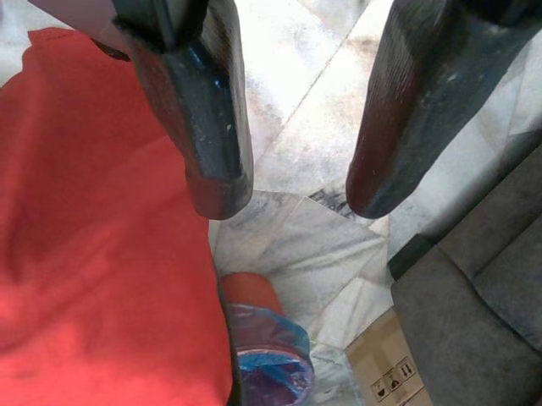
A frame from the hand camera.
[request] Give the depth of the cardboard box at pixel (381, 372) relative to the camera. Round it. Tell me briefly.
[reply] Its depth is about 97cm.
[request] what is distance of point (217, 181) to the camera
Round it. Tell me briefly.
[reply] I'd say 8cm.
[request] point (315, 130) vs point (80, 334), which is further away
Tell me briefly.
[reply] I'd go with point (315, 130).
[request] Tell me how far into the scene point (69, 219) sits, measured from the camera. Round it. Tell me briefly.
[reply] It's about 28cm away.
